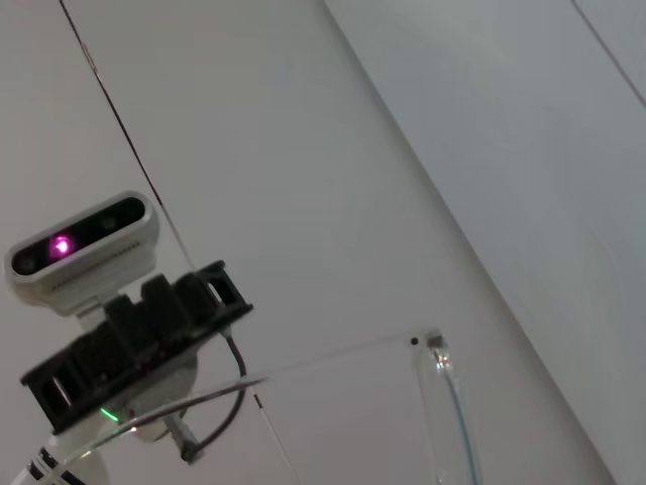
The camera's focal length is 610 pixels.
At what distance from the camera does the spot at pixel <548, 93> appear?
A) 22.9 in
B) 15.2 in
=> A
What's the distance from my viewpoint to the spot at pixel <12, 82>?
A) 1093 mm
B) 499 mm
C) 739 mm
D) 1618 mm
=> C
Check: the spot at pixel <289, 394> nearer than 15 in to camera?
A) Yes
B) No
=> B
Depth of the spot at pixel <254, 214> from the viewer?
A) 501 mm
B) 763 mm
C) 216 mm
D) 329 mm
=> B
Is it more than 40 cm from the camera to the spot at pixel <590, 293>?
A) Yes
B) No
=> A
